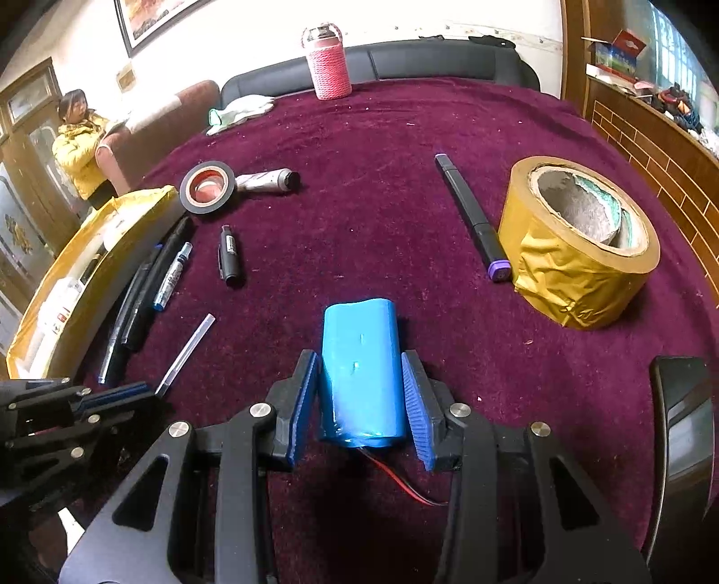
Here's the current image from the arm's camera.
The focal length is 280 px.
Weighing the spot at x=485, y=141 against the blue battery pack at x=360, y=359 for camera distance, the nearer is the blue battery pack at x=360, y=359.
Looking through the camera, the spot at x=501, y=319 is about 13.3 cm away.
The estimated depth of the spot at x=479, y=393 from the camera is 11.3 cm.
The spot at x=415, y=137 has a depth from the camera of 28.5 cm.
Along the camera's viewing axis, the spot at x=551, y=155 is 23.3 cm out.
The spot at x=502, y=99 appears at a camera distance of 36.3 cm.
